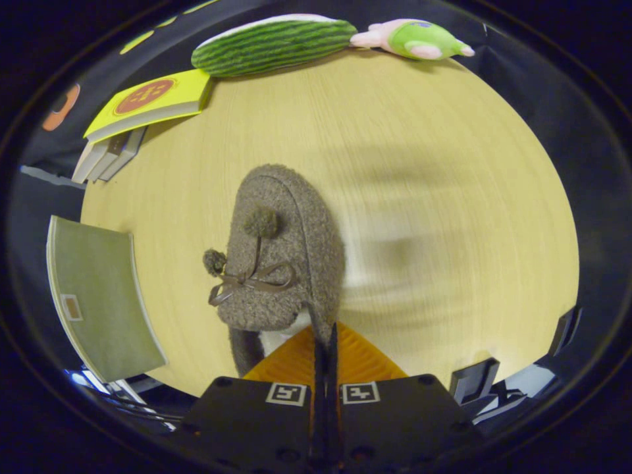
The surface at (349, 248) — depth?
19 centimeters

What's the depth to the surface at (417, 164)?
18 centimeters

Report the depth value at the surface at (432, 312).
15 centimeters

